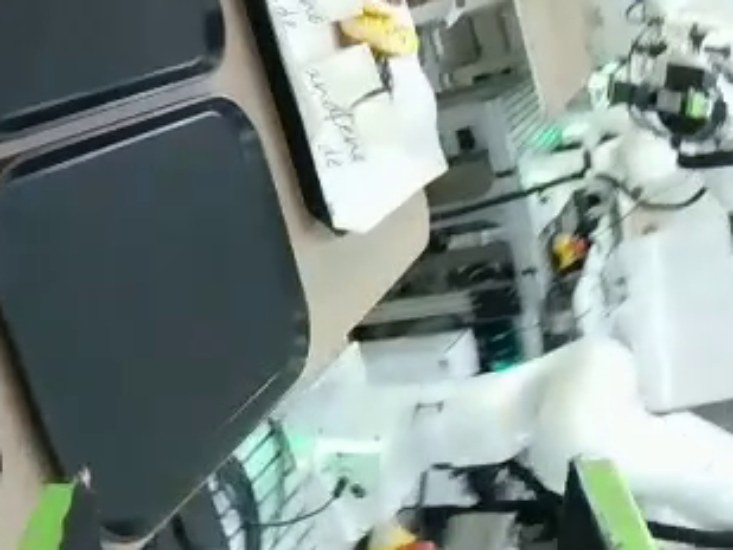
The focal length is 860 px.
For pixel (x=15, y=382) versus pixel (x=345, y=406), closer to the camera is pixel (x=15, y=382).
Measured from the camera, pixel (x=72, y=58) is 0.503 metres away.
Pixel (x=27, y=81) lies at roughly 0.467 metres from the camera.
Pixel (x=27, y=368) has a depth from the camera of 0.439 metres.
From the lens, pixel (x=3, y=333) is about 0.439 metres away.
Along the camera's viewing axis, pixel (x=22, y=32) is 0.464 metres out.
